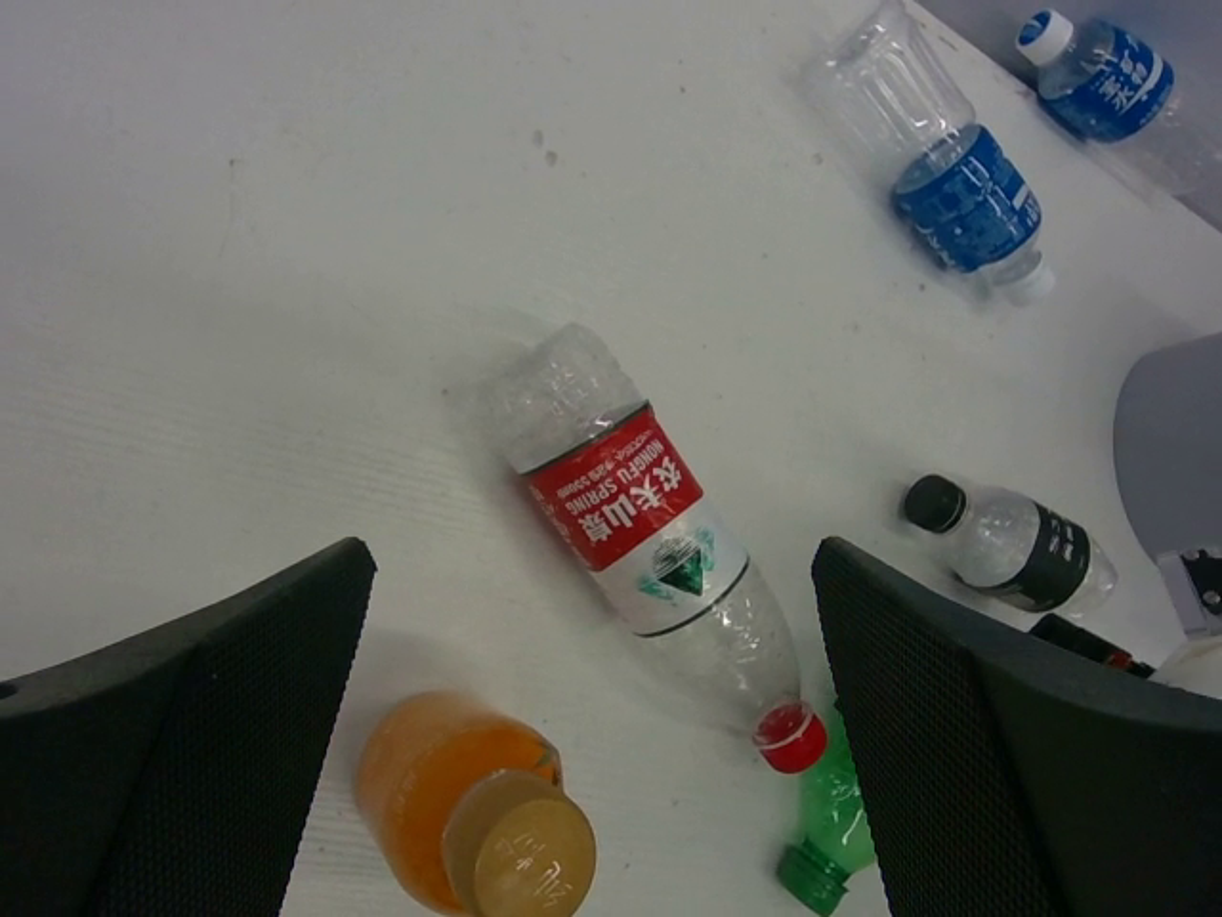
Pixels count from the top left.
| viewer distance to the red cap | 343 millimeters. |
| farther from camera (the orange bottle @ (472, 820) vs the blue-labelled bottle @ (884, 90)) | The blue-labelled bottle. |
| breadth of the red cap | 30 millimeters. |
